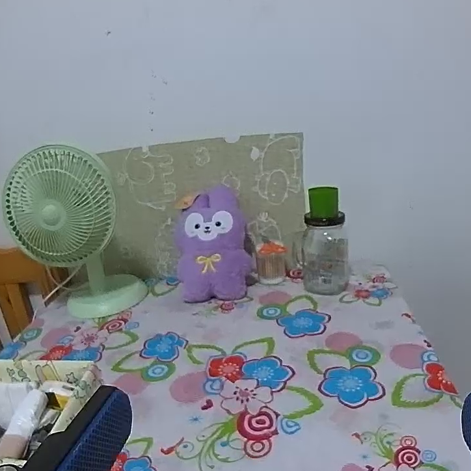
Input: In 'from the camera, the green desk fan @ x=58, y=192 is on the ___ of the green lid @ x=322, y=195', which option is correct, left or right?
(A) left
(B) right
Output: A
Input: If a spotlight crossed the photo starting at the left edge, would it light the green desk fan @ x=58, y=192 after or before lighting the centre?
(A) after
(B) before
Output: B
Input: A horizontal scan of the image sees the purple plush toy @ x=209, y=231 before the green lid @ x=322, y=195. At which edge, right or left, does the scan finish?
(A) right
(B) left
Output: A
